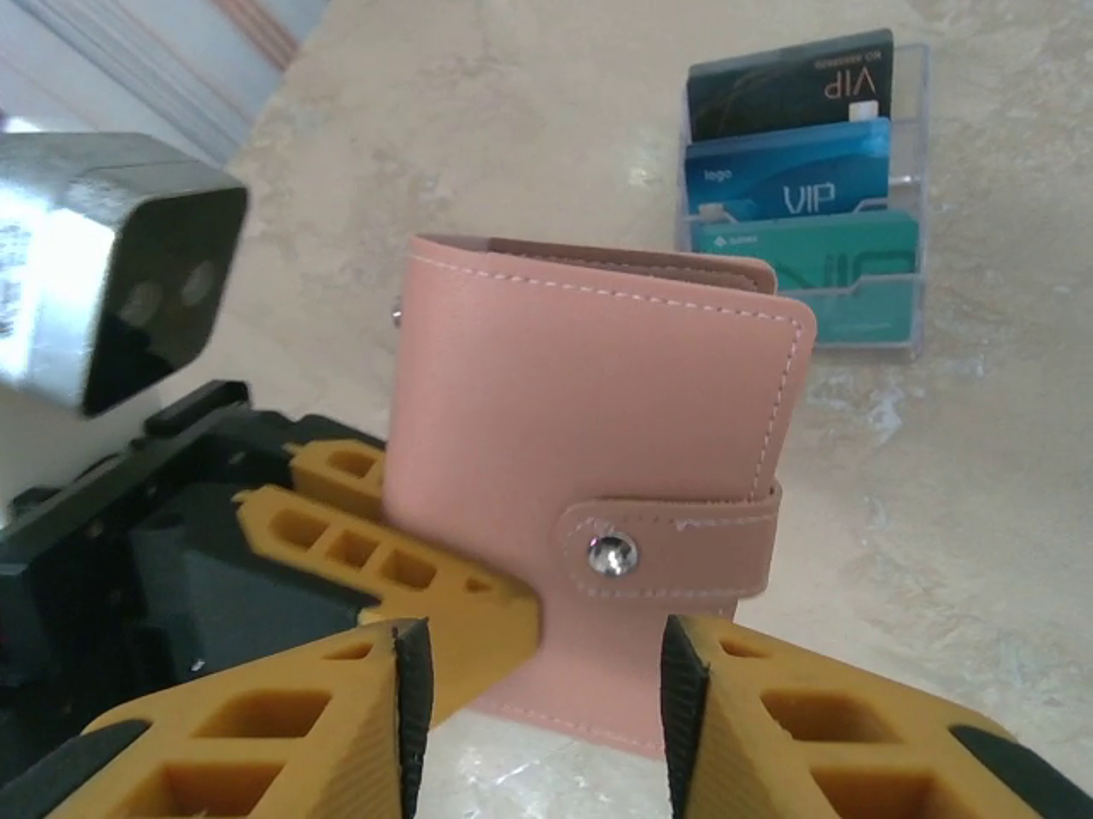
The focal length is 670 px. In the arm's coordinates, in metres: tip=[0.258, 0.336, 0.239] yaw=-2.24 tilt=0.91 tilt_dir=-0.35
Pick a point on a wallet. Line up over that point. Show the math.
Wallet: pixel (593, 405)
Going straight down, the gripper lands at: (642, 657)
Gap right in the picture ≈ 0.002 m
Gap up in the picture ≈ 0.042 m
Picture right, in the arm's axes = (cos(yaw), sin(yaw)) = (cos(-2.24), sin(-2.24)) = (-0.620, -0.784)
Picture up, in the arm's axes = (-sin(yaw), cos(yaw)) = (0.784, -0.620)
Move = gap right * picture right + gap up * picture up = 0.002 * (-0.620, -0.784) + 0.042 * (0.784, -0.620) = (0.032, -0.028) m
Goal = tip + move = (0.258, 0.336) + (0.032, -0.028) = (0.290, 0.308) m
Distance to move = sqrt(0.032^2 + (-0.028)^2) = 0.043 m
Already lined up (within 0.02 m)? 0.043 >= 0.02, so no
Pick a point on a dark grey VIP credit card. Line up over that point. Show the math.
Dark grey VIP credit card: pixel (825, 81)
Going straight down, the gripper lands at: (642, 657)
Gap right in the picture ≈ 0.067 m
Gap up in the picture ≈ 0.233 m
Picture right, in the arm's axes = (cos(yaw), sin(yaw)) = (cos(-2.24), sin(-2.24)) = (-0.620, -0.784)
Picture up, in the arm's axes = (-sin(yaw), cos(yaw)) = (0.784, -0.620)
Move = gap right * picture right + gap up * picture up = 0.067 * (-0.620, -0.784) + 0.233 * (0.784, -0.620) = (0.141, -0.197) m
Goal = tip + move = (0.258, 0.336) + (0.141, -0.197) = (0.399, 0.139) m
Distance to move = sqrt(0.141^2 + (-0.197)^2) = 0.242 m
Already lined up (within 0.02 m)? 0.242 >= 0.02, so no
